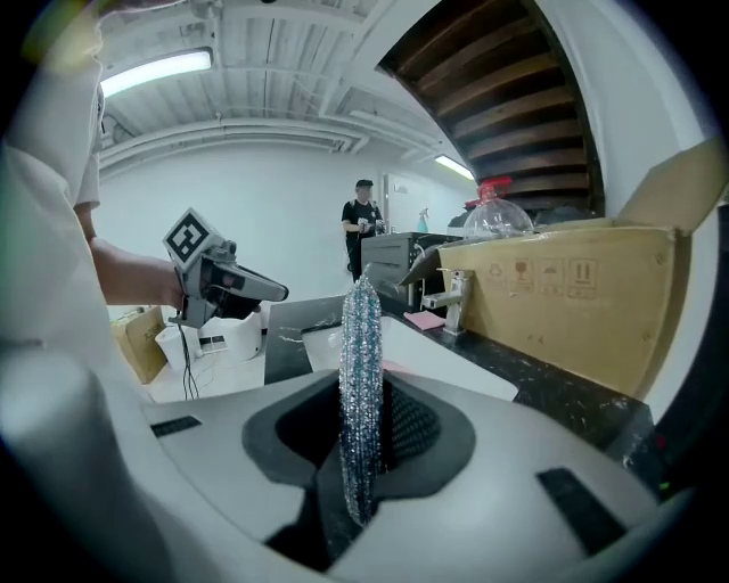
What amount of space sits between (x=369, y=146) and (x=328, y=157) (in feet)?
2.39

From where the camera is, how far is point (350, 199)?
7.653 ft

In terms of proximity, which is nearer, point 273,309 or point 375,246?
point 273,309

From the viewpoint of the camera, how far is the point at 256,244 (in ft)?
6.24

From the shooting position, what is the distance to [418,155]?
2.39m

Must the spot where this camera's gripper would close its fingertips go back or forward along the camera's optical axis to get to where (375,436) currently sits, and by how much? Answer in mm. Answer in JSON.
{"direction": "back", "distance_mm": 37}

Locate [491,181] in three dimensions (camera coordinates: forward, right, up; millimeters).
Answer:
(406, 380, 320)

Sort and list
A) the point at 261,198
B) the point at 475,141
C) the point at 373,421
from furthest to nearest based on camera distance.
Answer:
the point at 261,198, the point at 475,141, the point at 373,421

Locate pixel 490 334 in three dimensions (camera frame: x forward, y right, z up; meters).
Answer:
(0.379, 0.319, -0.121)

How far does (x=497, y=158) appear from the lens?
1285mm

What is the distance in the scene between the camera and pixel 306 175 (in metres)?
2.01

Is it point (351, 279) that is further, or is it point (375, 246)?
point (351, 279)

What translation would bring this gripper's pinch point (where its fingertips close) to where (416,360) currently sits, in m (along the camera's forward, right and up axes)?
(0.243, 0.116, -0.106)

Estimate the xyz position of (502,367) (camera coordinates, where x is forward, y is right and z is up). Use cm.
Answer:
(27.8, 27.9, -16.3)

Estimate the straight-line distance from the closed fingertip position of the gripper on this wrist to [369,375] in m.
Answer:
0.03

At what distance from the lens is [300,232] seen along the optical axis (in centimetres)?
212.1

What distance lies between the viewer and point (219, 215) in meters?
1.62

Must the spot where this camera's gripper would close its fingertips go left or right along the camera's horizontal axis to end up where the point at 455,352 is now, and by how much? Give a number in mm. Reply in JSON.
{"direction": "right", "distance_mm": 212}

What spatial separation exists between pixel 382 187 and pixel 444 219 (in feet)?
4.88

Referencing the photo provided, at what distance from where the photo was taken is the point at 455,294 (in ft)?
1.29

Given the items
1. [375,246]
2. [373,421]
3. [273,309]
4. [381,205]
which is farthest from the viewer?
[381,205]

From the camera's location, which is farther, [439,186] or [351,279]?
[439,186]

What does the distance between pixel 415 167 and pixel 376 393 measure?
11.512 ft

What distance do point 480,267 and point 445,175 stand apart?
372.0cm

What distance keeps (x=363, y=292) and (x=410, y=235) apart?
746mm

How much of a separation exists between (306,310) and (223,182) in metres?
2.24

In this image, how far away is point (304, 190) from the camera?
2.04 metres
